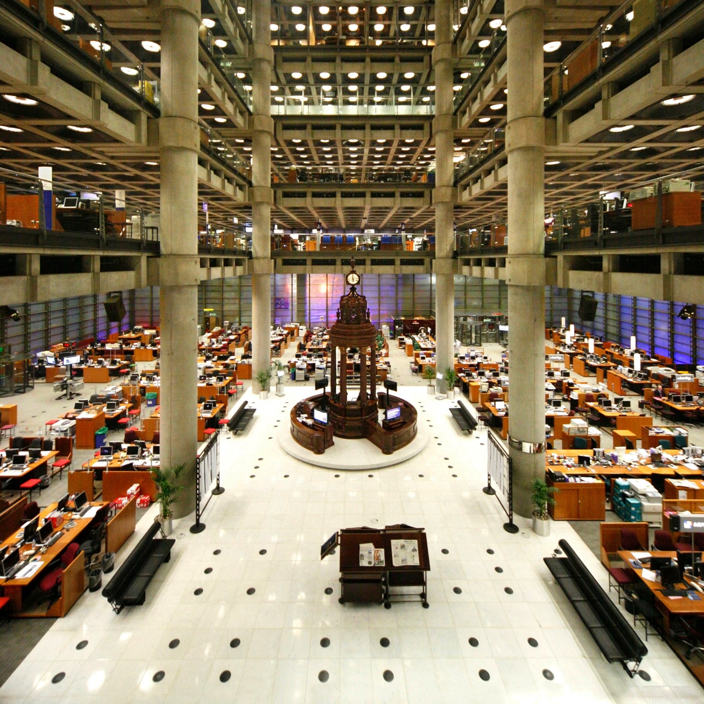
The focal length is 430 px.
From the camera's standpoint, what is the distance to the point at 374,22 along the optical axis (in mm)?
24781

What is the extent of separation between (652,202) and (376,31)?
91.1 feet

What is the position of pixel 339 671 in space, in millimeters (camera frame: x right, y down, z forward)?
(-189, 4842, 6547)

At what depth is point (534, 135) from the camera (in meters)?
10.3

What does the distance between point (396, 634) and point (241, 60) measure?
24.8m

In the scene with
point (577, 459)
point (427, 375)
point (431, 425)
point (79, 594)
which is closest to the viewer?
point (79, 594)

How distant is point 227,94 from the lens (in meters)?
18.1

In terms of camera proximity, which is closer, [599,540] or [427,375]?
[599,540]

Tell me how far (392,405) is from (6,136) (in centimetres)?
1446

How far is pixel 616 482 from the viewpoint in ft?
36.0

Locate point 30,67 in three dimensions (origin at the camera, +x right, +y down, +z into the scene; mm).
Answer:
(-5365, -4737, 7188)

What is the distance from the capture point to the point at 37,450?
12852 millimetres

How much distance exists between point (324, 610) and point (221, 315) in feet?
123

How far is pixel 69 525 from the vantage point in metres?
9.22

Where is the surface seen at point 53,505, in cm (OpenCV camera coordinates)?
(-697, 358, 1005)

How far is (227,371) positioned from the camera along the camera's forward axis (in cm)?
2352

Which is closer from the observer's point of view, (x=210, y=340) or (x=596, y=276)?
(x=596, y=276)

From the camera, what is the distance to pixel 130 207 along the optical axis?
10703 millimetres

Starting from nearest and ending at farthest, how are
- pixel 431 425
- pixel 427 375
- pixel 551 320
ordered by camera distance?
pixel 431 425 < pixel 427 375 < pixel 551 320

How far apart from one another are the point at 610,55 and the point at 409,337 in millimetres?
28679

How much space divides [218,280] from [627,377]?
3490 centimetres

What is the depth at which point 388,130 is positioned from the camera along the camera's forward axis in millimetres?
23906

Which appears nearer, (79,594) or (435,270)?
(79,594)
